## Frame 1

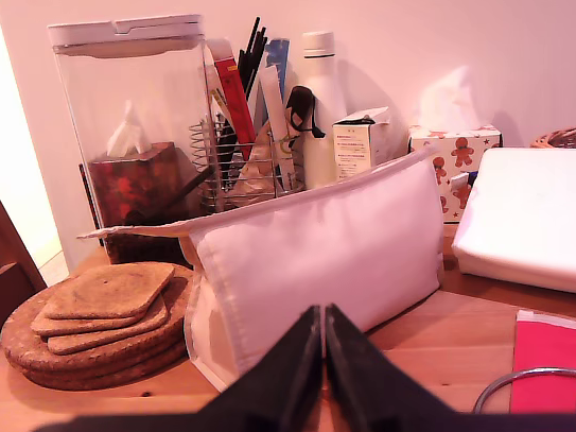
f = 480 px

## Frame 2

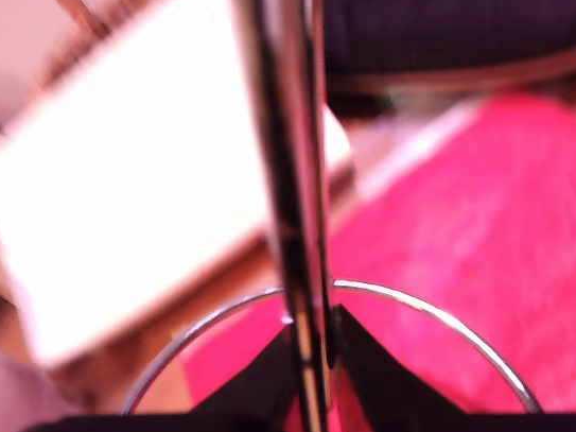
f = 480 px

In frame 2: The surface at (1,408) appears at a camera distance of 10.6 inches.
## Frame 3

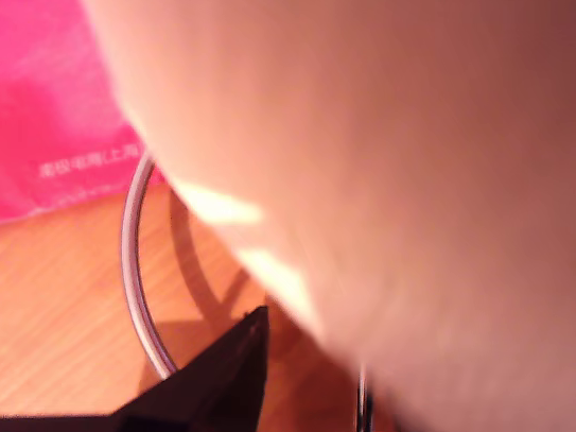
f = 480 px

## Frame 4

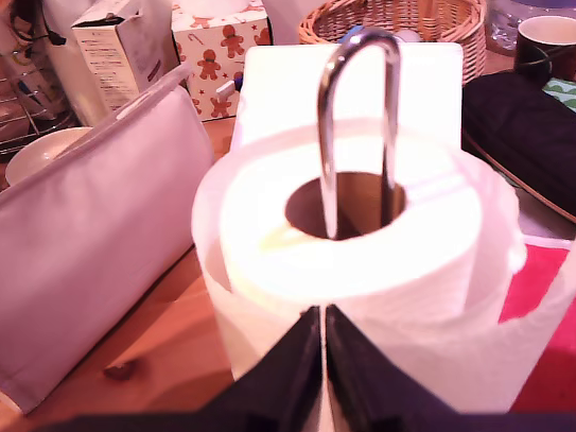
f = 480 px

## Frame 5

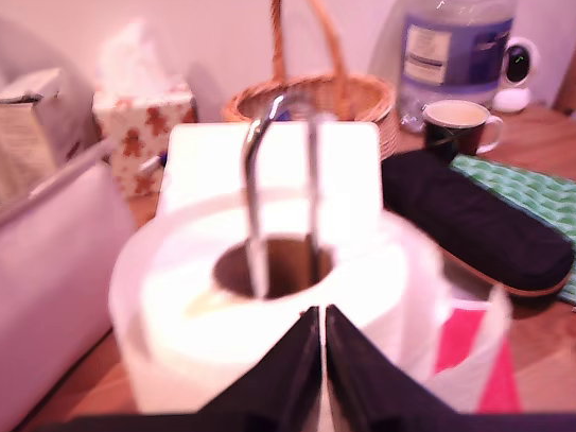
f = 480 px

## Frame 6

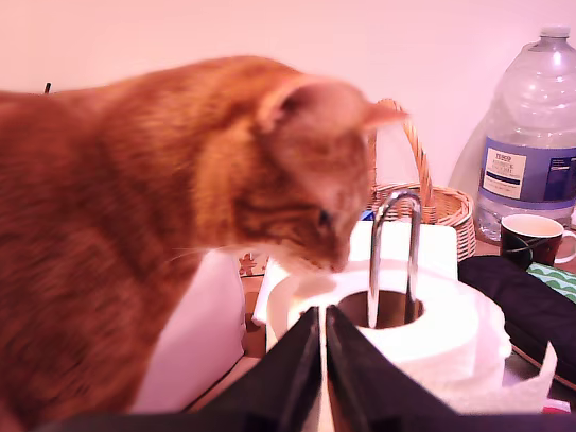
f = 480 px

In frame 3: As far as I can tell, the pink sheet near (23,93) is 6.3 inches from the camera.
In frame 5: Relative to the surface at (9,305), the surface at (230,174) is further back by 5.7 inches.
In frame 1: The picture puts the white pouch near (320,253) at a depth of 15.2 inches.
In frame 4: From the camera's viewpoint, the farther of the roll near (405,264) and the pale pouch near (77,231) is the pale pouch.
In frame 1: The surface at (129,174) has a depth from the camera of 25.0 inches.
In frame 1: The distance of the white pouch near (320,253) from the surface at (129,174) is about 13.8 inches.
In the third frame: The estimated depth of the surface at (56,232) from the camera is 5.8 inches.
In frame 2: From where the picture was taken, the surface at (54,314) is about 11.7 inches away.
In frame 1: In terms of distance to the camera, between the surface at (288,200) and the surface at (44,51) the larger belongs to the surface at (44,51).
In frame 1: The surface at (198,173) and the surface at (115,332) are 11.3 inches apart.
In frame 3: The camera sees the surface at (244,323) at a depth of 4.7 inches.
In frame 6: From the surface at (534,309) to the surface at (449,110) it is 15.4 inches.
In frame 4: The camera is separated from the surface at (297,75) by 19.2 inches.
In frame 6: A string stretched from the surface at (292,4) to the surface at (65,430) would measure 27.5 inches.
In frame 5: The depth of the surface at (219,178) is 19.1 inches.
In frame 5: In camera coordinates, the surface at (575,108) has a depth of 33.8 inches.
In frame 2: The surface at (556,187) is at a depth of 9.1 inches.
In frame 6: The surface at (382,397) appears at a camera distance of 3.3 inches.
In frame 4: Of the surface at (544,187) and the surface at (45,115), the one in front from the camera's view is the surface at (544,187).
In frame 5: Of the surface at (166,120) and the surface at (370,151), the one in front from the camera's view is the surface at (370,151).
